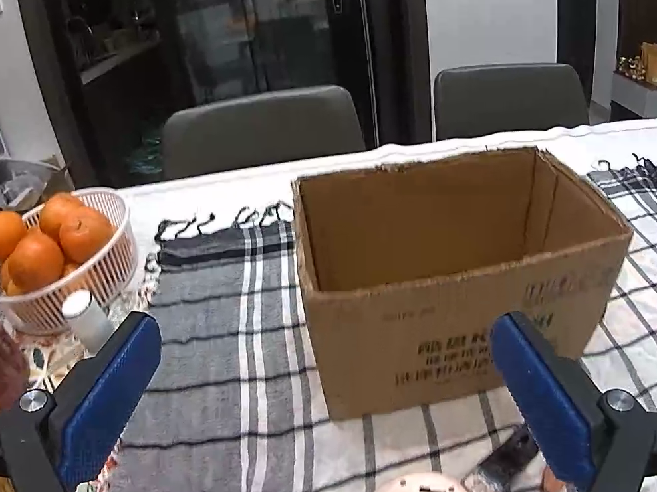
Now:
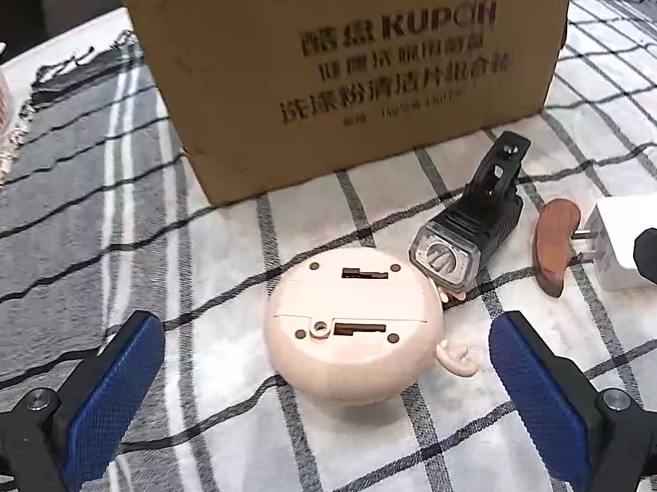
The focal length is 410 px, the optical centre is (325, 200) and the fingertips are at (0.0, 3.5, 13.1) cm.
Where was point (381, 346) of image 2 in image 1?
out of view
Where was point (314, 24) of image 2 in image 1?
[430, 338]
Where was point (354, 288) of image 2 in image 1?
out of view
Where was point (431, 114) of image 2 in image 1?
[494, 374]
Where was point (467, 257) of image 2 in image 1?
[495, 488]
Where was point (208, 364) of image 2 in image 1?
out of view
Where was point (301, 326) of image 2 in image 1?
out of view
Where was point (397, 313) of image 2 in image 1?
out of view
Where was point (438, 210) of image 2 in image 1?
[485, 447]
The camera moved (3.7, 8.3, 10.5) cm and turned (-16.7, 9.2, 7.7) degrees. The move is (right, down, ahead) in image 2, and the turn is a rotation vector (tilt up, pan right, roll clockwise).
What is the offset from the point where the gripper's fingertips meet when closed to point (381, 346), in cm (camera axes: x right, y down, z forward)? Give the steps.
In image 1: out of view, so can't triangulate
Depth ~ 13.4 cm
Right of the camera ~ 1.9 cm
Down from the camera ~ 5.0 cm
From the fingertips = (right, down, depth) - fingertips = (1.9, 5.0, 13.4) - (0.0, 3.5, 13.1) = (1.9, 1.5, 0.3) cm
Is that point where the fingertips would close? maybe
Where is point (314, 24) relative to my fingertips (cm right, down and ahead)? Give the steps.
In image 1: (430, 338)
Lens distortion: too large to triangulate
Depth ~ 16.5 cm
Right of the camera ~ -0.5 cm
Down from the camera ~ -7.6 cm
From the fingertips = (right, down, depth) - fingertips = (-0.5, -7.6, 16.5) - (0.0, 3.5, 13.1) = (-0.5, -11.1, 3.4) cm
Is that point where the fingertips would close? no
